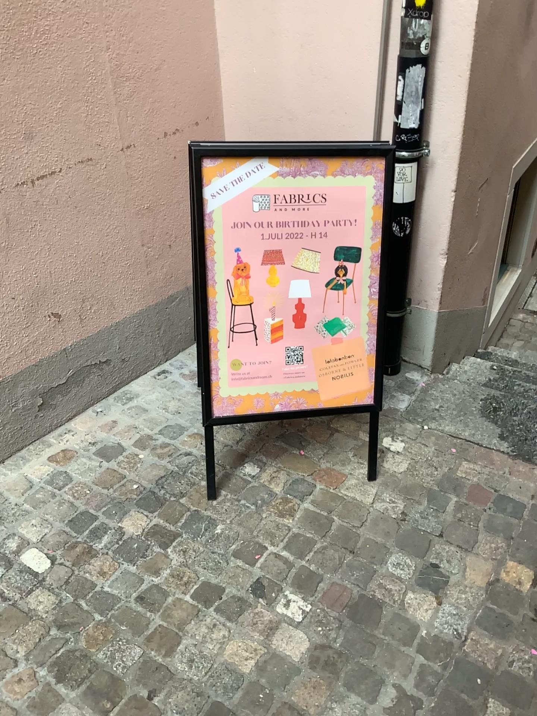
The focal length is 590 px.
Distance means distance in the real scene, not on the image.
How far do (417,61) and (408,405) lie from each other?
1.36 m

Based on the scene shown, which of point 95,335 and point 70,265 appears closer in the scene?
point 70,265

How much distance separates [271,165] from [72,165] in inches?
28.6

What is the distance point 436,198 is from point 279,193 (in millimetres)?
786

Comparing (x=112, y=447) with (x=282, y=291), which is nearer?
(x=282, y=291)

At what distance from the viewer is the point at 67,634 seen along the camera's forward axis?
62.8 inches

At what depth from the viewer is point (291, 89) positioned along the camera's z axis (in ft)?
7.95

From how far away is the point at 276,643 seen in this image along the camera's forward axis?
1.59 metres

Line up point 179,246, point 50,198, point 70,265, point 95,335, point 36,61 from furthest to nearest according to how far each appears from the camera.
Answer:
point 179,246, point 95,335, point 70,265, point 50,198, point 36,61

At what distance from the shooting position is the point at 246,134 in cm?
264

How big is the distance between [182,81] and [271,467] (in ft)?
5.10

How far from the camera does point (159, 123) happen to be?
234 centimetres

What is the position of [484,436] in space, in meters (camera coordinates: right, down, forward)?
(0.88, 0.35, 2.41)

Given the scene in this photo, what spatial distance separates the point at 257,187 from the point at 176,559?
1.17 m

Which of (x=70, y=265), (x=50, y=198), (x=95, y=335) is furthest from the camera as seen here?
(x=95, y=335)

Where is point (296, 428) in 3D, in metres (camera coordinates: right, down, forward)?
(0.12, 0.32, 2.43)

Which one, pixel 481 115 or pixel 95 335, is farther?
pixel 481 115

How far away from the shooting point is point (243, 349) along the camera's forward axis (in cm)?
195

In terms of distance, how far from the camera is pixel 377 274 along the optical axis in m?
2.34

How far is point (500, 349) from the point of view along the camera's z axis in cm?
384

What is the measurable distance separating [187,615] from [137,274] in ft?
4.55

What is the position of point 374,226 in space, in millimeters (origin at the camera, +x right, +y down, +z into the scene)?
(352, -405, 1950)

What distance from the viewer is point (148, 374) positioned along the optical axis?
2697 millimetres
